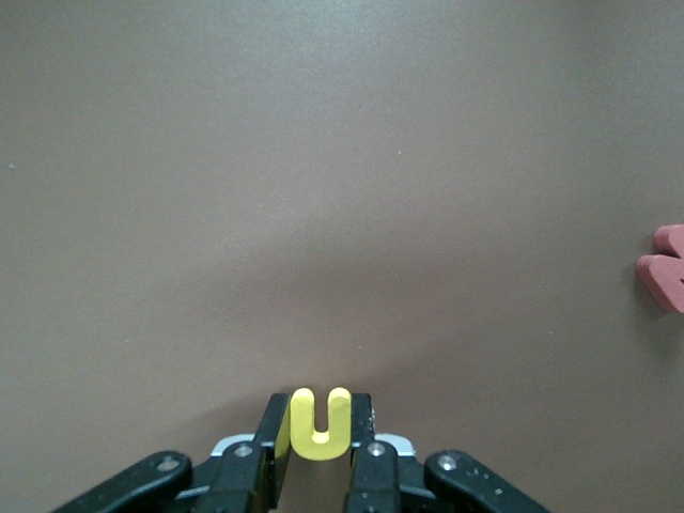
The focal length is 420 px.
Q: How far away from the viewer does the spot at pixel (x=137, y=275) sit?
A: 0.161 m
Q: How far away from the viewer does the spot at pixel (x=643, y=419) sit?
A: 0.166 m
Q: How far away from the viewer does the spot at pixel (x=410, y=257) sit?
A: 0.163 m
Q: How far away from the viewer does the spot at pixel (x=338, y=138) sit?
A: 0.163 m
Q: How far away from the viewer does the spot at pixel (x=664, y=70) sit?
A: 0.165 m
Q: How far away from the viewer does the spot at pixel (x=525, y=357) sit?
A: 0.165 m
